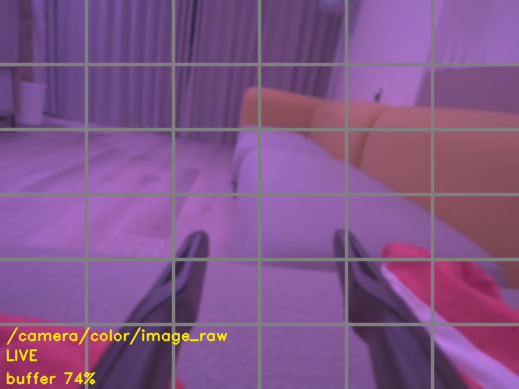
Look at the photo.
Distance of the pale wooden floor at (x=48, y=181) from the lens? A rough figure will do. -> 157 cm
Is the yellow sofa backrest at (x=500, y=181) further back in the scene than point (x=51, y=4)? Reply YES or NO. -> NO
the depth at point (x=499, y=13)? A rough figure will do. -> 160 cm
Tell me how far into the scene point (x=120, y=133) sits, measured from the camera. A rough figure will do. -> 317 cm
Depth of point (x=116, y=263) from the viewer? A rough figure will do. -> 37 cm
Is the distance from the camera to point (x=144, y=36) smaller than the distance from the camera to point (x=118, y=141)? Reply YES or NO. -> NO
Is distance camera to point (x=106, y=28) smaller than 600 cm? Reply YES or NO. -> YES
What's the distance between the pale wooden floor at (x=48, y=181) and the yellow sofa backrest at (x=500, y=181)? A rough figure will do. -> 183 cm
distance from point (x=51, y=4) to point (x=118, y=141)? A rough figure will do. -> 165 cm
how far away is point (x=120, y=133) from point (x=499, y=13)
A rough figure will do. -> 307 cm
